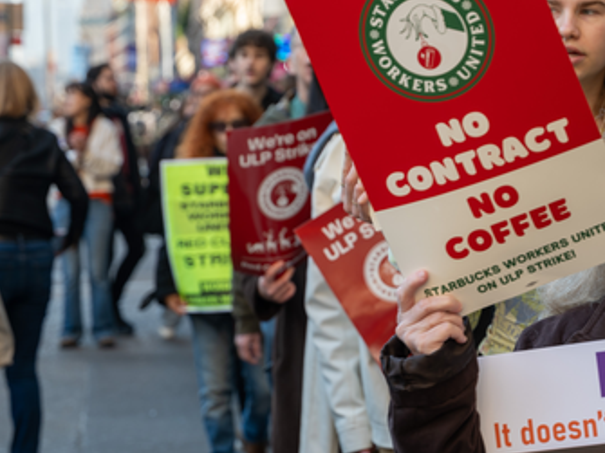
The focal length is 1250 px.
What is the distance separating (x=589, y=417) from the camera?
2.02m

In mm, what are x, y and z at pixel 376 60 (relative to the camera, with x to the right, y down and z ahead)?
(113, -252, 1892)

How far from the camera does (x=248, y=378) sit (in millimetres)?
6553

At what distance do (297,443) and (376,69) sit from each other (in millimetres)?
2637

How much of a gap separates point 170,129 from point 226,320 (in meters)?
2.11

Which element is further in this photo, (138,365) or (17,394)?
(138,365)

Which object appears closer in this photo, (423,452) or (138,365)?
(423,452)

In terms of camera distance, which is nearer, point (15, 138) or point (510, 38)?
point (510, 38)

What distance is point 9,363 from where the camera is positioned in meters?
6.28

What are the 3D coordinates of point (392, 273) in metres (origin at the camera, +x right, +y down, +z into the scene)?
(0.25, 0.13, 3.48)

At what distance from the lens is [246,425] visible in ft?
22.2

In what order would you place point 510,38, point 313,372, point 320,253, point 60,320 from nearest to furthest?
1. point 510,38
2. point 320,253
3. point 313,372
4. point 60,320

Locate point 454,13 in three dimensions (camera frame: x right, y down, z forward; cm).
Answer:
(23, -32, 189)

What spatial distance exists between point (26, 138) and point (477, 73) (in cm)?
562

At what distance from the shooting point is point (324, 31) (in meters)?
1.89

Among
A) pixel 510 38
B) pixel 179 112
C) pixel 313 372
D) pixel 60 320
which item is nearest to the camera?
pixel 510 38

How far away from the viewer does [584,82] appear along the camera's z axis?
283cm

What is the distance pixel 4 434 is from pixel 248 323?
3.34 m

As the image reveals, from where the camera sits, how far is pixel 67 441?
7793 mm

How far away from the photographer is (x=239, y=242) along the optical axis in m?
4.51

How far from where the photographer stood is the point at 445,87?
6.22 feet

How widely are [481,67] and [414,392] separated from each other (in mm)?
518

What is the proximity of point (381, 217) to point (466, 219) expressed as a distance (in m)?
0.14
